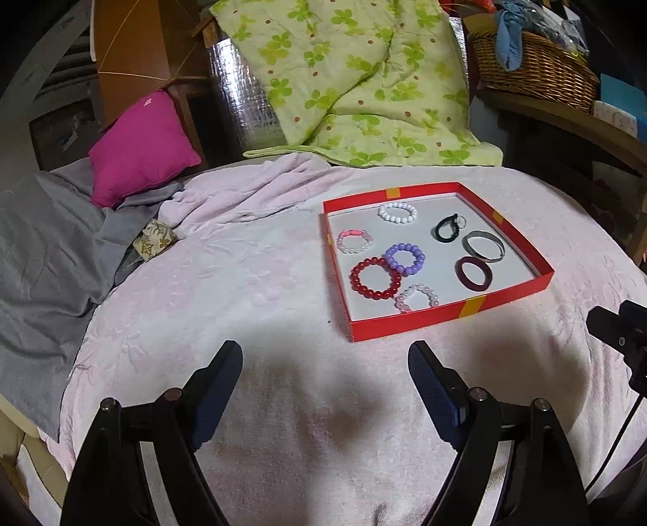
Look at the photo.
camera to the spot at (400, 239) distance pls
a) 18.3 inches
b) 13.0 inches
b

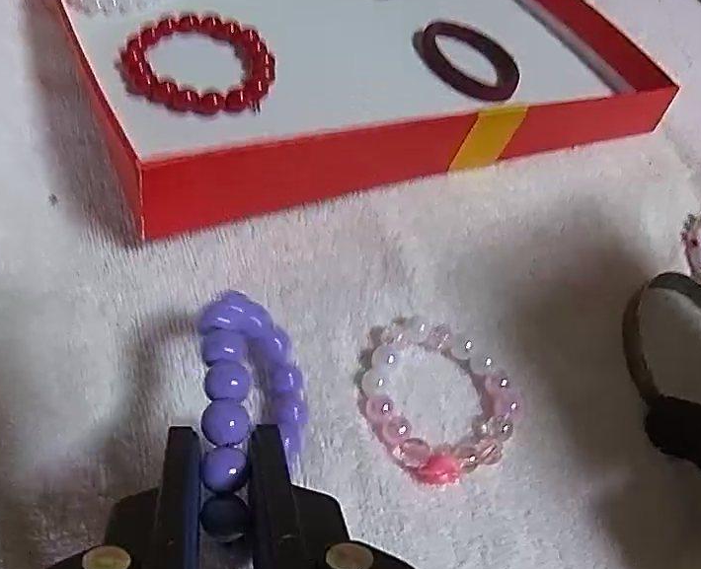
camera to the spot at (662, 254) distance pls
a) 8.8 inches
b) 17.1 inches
a

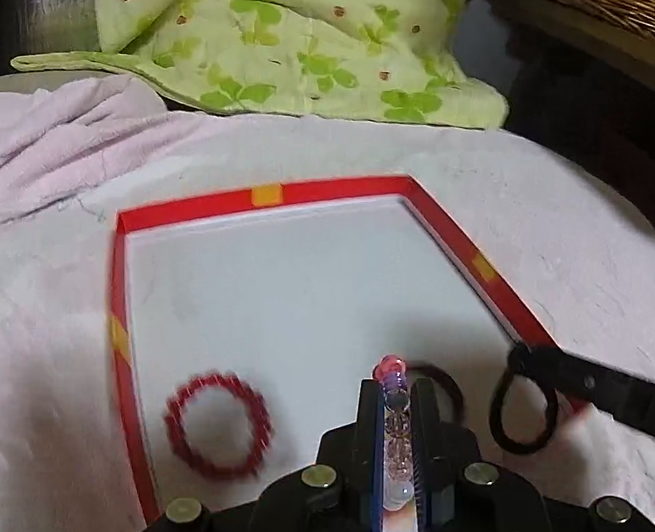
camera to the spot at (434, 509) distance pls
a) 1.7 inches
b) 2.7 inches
b

